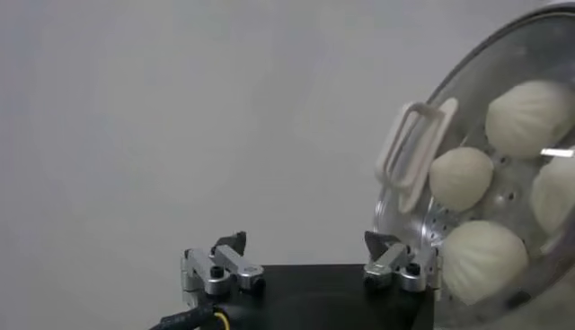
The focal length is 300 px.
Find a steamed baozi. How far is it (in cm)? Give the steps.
Location: (530, 114)
Edge pixels: (511, 88), (549, 145)
Span in pixels = sqrt((549 - 511)^2 + (145 - 88)^2) = 69 px
True span: about 6.3 cm
Depth = focal length * true span / span in pixels = 300 * 6.3 / 69 = 27.4 cm
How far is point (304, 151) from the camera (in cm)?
61.0
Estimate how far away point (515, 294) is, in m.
0.167
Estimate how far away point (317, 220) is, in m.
0.612
